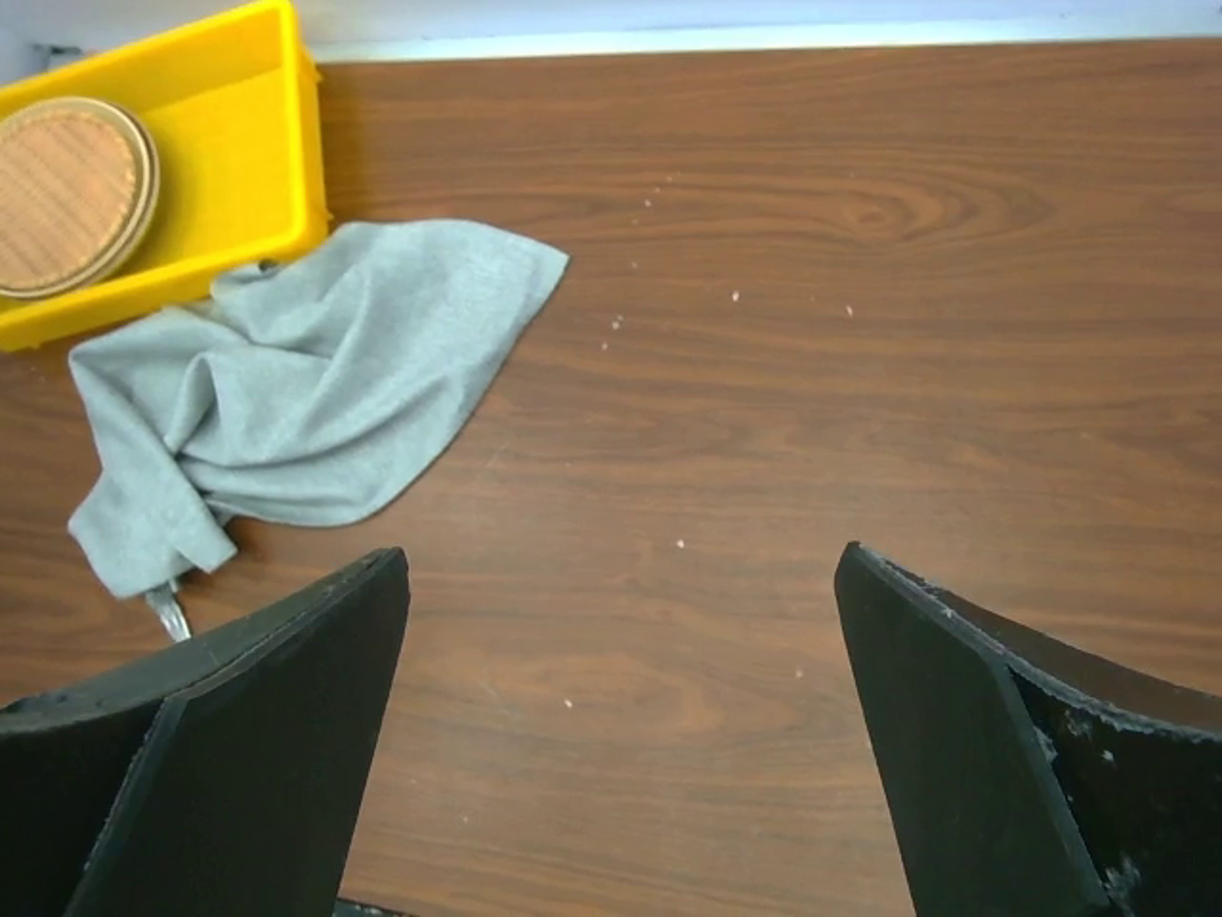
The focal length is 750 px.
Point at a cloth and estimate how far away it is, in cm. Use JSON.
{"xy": [291, 400], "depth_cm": 60.4}
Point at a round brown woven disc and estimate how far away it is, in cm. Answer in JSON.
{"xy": [69, 172], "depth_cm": 68.8}
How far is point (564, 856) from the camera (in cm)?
51.9
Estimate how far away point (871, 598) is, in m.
0.128
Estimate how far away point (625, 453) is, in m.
0.570
